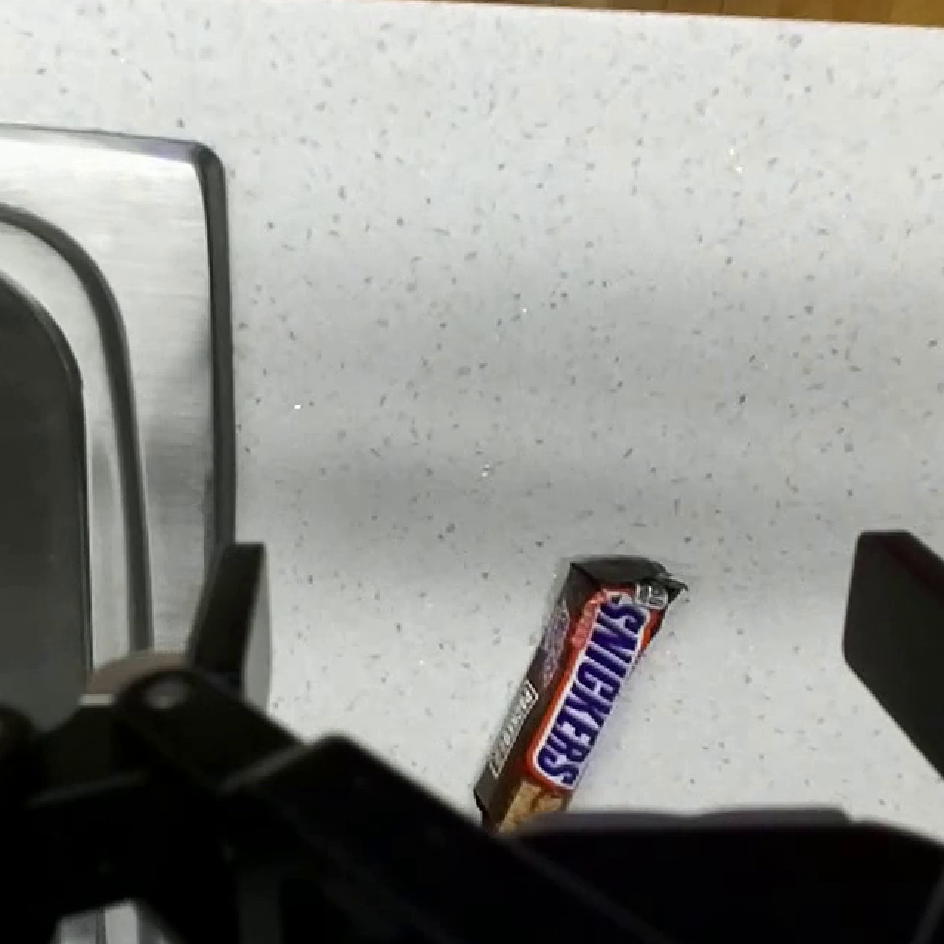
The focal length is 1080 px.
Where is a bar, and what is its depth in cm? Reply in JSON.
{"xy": [584, 681], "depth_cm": 36.1}
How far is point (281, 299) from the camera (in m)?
0.340
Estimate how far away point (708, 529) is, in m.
0.370
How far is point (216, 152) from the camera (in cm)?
32.5
